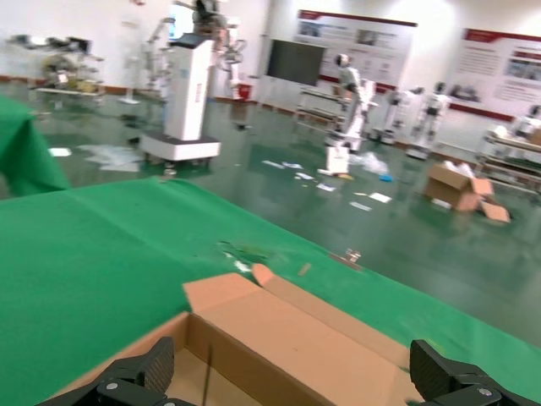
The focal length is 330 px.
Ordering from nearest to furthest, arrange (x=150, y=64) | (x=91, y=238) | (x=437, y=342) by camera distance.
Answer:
(x=437, y=342) → (x=91, y=238) → (x=150, y=64)

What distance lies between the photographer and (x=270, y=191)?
3.157 metres

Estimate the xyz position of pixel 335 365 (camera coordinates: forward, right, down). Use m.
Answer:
(0.389, 0.074, 0.190)

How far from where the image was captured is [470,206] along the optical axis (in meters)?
3.767

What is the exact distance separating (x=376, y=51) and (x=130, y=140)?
459.8 cm

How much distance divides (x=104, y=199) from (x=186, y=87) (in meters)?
2.416

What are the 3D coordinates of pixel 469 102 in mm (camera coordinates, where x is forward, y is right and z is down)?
(5530, 3326, -1727)

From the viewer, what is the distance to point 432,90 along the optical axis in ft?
18.805

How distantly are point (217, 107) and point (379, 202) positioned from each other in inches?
160.06

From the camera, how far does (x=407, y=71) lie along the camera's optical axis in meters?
5.823

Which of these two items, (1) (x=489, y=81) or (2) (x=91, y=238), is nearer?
(2) (x=91, y=238)

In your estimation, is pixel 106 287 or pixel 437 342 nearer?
pixel 106 287

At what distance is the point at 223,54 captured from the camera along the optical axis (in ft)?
9.813

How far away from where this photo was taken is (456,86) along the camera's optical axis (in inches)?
219.27

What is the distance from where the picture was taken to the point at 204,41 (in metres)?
2.757

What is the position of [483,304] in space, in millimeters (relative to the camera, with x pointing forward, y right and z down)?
(2173, 1403, 655)

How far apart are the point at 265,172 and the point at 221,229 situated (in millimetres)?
2991

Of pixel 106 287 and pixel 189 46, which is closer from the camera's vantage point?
pixel 106 287

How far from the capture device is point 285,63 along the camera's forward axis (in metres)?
6.442

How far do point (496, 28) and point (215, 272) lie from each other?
6639 millimetres

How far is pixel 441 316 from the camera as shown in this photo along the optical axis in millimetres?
582

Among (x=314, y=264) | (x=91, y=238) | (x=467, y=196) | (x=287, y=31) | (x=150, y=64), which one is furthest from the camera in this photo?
(x=287, y=31)

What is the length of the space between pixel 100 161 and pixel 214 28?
1.489 metres
